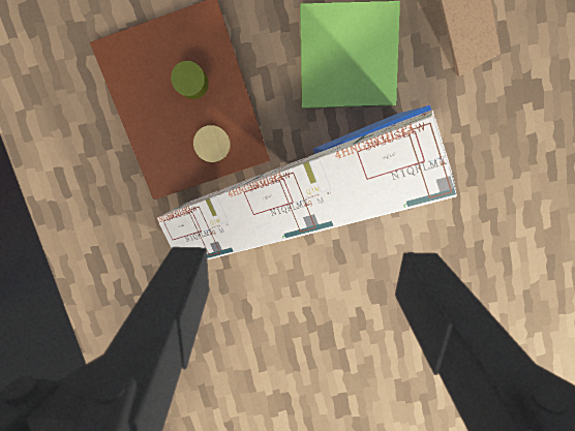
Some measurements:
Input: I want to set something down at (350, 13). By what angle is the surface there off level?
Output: ~0°
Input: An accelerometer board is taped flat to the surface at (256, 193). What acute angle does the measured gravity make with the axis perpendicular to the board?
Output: ~27°
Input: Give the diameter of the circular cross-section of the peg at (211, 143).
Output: ~3.2 centimetres
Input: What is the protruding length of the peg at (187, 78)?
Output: ~2.0 centimetres
